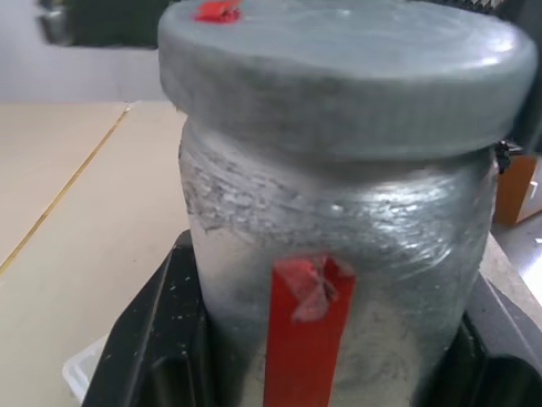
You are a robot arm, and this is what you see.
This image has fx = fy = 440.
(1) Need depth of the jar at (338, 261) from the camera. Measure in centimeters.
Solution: 5.3
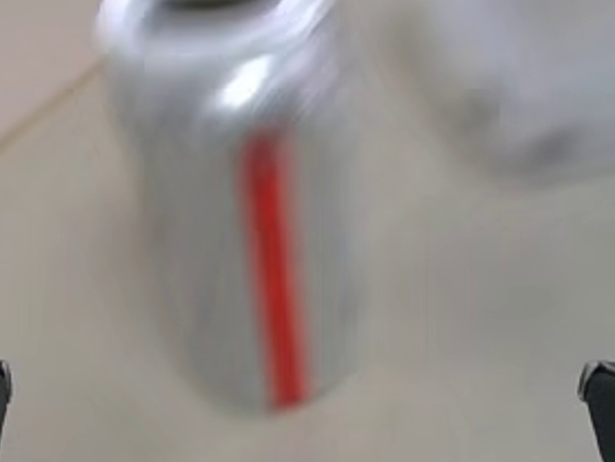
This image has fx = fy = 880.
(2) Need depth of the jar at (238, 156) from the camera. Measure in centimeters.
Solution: 17.1
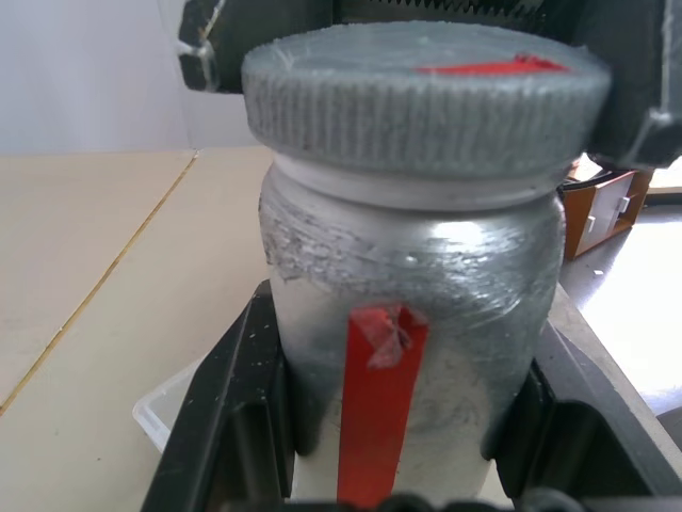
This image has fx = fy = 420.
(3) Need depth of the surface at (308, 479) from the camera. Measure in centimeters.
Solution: 7.6
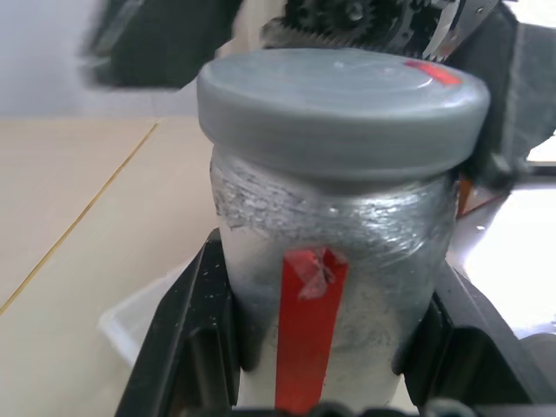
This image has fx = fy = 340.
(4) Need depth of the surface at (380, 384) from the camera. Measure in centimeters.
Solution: 6.9
